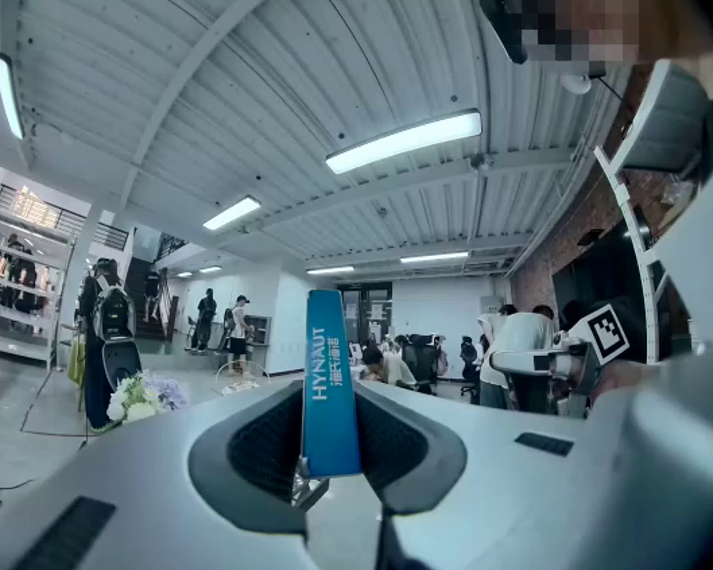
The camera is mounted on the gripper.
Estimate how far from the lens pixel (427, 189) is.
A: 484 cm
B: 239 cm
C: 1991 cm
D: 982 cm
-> B: 239 cm
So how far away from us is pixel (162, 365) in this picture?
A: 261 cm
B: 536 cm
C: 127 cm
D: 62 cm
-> A: 261 cm
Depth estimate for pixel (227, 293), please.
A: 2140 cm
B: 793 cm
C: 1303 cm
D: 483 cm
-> D: 483 cm
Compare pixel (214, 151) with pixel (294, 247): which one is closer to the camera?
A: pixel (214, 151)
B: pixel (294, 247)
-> A: pixel (214, 151)
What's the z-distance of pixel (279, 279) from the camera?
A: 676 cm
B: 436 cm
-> B: 436 cm
